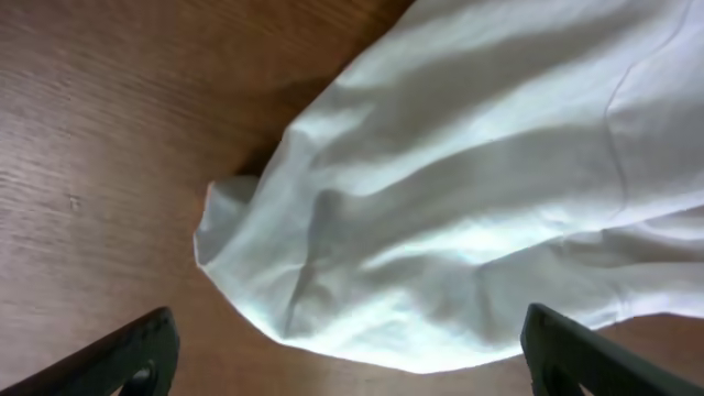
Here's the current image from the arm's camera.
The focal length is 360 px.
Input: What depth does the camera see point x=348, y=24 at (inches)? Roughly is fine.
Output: Roughly 5 in.
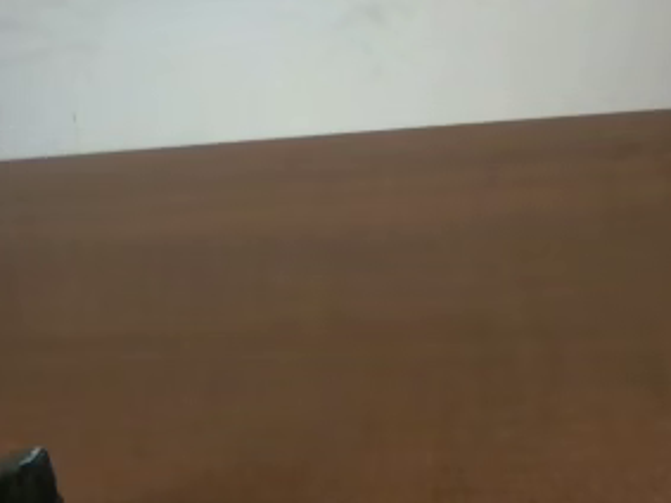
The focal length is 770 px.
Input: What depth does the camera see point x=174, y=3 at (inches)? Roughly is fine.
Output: Roughly 24 in.
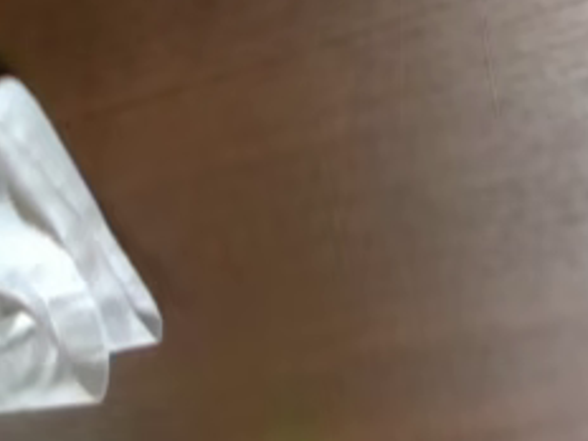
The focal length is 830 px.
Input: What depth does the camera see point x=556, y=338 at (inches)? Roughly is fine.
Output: Roughly 10 in.
